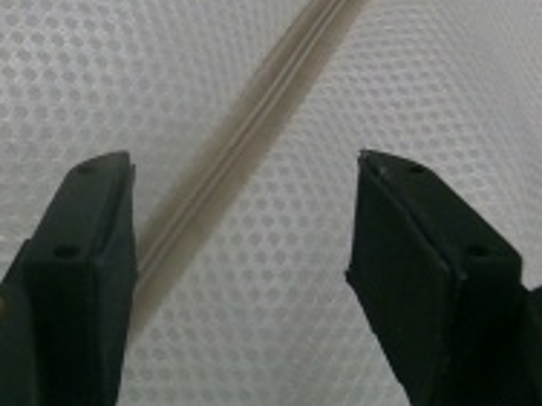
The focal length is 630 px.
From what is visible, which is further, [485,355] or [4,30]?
[4,30]

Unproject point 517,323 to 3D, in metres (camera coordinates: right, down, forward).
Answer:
(0.027, 0.013, 0.076)

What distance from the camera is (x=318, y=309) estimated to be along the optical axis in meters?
0.145

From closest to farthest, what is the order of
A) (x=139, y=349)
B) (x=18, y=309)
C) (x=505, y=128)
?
1. (x=18, y=309)
2. (x=139, y=349)
3. (x=505, y=128)

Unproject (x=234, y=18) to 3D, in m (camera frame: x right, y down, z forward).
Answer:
(-0.010, -0.051, 0.170)

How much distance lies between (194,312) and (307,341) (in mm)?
26

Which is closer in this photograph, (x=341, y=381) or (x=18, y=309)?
(x=18, y=309)

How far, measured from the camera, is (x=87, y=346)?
0.239ft

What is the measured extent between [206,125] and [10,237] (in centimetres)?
5.6

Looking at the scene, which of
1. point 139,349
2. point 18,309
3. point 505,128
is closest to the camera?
point 18,309

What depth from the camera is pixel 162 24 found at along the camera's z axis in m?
0.157

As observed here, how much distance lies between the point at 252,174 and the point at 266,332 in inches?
1.54

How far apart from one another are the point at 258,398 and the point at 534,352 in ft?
0.236

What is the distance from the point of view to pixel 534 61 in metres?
0.233

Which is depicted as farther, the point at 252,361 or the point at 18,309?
the point at 252,361

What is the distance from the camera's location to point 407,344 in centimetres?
8.6

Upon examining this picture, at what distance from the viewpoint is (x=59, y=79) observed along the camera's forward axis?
0.134 metres

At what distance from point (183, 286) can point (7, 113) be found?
5.3 cm

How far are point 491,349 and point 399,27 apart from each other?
14.5cm

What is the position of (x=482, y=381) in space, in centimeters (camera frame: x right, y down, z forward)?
(2.4, 2.1, 7.9)

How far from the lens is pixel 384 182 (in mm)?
93

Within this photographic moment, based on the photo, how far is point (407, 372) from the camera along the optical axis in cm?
8.6

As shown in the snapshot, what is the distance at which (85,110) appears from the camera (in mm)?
135
